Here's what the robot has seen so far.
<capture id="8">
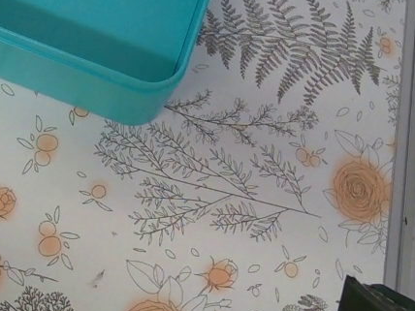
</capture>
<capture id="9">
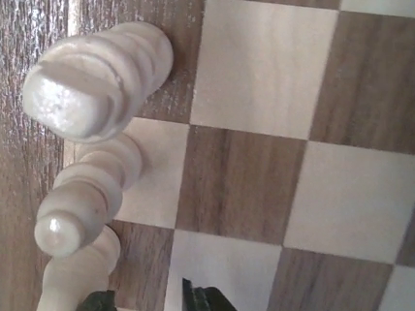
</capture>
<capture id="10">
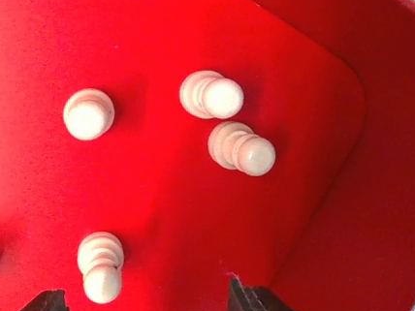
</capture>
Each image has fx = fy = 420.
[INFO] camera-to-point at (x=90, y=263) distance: 130 millimetres.
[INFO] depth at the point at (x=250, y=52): 143 millimetres.
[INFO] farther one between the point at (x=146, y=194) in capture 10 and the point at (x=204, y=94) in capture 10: The point at (x=146, y=194) in capture 10.
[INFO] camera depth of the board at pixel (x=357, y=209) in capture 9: 114 millimetres.
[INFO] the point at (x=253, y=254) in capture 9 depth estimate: 119 millimetres.
